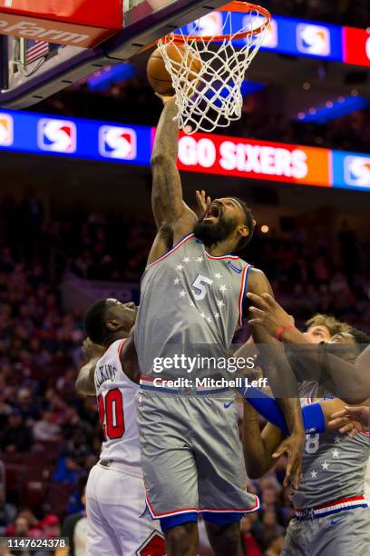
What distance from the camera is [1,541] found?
877 centimetres

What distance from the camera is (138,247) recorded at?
88.0 ft

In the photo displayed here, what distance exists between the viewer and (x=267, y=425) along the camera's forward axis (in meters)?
6.88

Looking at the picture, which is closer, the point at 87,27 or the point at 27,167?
the point at 87,27

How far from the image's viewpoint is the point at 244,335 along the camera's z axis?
7658 millimetres

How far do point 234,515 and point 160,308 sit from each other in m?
0.89

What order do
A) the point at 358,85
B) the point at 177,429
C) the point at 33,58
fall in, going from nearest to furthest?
the point at 177,429 → the point at 33,58 → the point at 358,85

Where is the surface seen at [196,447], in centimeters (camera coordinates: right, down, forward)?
(4, 66, 591)

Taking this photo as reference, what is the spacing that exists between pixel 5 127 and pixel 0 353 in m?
4.19

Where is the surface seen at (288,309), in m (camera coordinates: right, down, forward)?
(1.48, 0.45, 21.46)

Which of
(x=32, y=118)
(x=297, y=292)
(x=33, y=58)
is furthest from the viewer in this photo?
(x=297, y=292)

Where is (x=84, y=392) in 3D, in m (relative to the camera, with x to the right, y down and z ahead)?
(-0.57, 0.66, 8.62)

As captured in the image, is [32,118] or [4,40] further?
[32,118]

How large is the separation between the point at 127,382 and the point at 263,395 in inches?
38.9

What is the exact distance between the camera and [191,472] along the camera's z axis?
19.2 feet

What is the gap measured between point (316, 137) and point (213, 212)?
22.0m

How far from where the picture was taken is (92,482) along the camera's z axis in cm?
739

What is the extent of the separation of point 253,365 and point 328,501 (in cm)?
69

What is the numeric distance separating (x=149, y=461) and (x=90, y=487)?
5.13 ft

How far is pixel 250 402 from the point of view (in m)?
6.66

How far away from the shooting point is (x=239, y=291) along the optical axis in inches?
248

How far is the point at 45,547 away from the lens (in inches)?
341
